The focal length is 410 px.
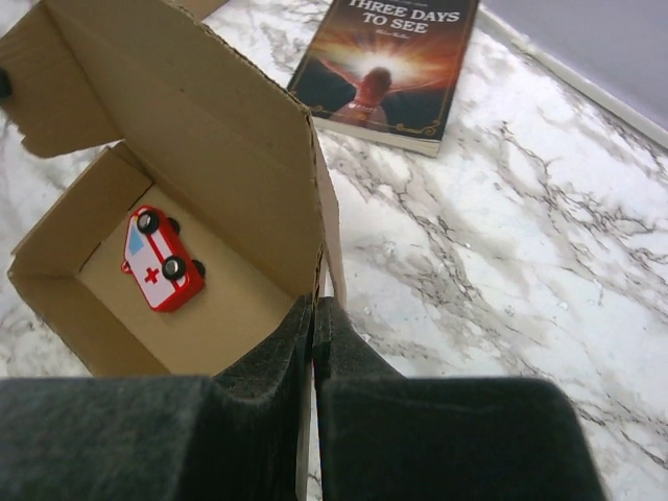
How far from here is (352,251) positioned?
311 mm

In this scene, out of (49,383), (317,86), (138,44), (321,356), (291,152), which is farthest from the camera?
(317,86)

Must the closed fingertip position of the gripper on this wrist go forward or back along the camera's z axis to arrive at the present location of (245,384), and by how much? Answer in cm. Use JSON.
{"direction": "back", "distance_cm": 7.8}

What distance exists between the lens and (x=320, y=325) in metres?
0.11

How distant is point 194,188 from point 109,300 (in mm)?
109

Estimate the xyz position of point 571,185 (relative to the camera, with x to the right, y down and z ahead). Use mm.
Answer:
(196, -56, 339)

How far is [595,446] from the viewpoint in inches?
10.15

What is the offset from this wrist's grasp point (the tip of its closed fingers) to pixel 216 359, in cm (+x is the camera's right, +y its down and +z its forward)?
(-6.9, 5.0, 11.1)

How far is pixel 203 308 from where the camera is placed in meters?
0.27

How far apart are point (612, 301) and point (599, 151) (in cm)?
13.8

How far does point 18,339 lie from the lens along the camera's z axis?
10.98 inches

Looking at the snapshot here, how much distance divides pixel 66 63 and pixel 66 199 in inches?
3.73

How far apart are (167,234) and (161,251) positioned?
12 mm

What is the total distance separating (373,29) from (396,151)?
140 millimetres

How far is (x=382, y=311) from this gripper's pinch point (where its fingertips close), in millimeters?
150

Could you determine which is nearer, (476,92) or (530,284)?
(530,284)

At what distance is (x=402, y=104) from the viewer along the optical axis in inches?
13.86

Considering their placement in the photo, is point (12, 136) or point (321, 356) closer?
point (321, 356)

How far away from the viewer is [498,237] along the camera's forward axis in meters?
0.32

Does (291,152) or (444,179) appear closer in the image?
(291,152)

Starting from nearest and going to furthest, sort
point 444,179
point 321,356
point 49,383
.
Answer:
point 49,383 → point 321,356 → point 444,179

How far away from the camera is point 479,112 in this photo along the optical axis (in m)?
0.37

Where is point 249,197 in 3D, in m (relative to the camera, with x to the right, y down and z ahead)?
(-0.040, -0.026, 0.192)

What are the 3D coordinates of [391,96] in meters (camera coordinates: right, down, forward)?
(0.049, -0.136, 0.357)

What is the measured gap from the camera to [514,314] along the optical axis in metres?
0.29

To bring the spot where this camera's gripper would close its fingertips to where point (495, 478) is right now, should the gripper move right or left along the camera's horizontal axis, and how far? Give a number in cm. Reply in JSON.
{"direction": "right", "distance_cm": 1.8}

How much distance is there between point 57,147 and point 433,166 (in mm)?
266
